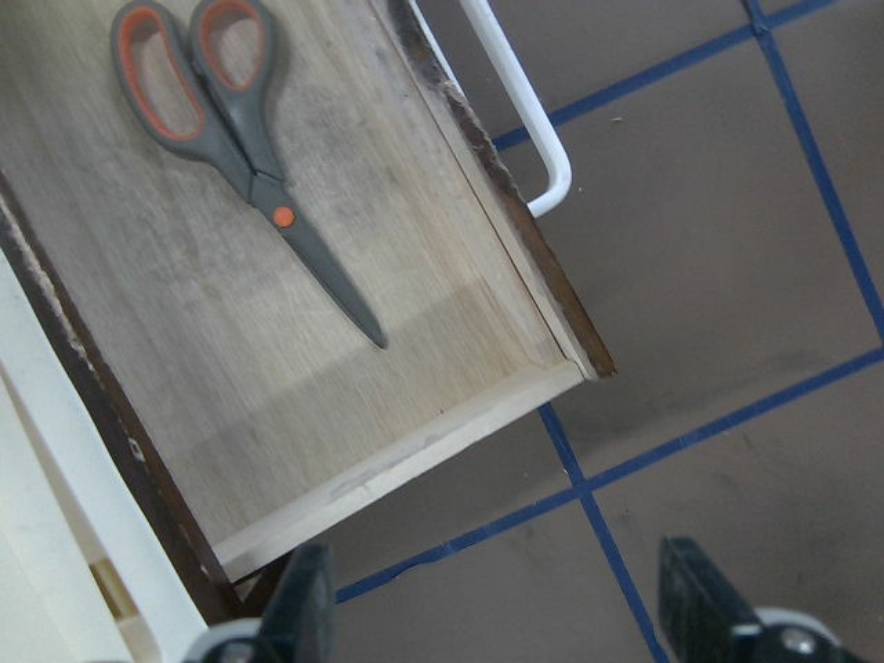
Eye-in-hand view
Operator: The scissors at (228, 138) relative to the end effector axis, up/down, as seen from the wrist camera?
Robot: Around 135mm up, I think.
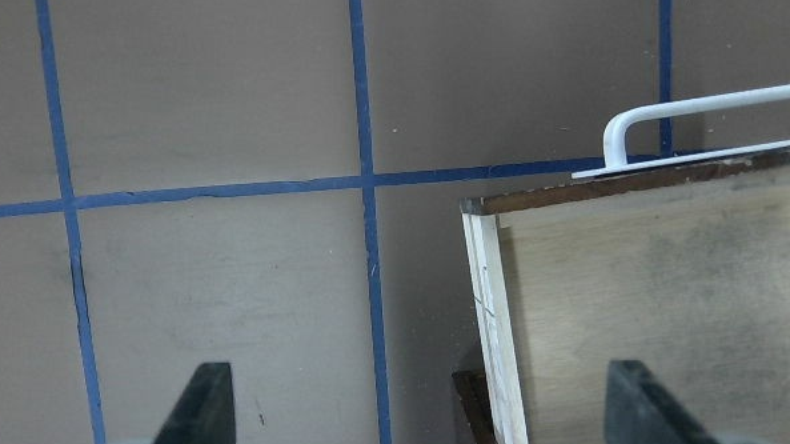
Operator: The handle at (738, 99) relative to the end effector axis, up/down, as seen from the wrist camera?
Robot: Around 64mm up, I think.
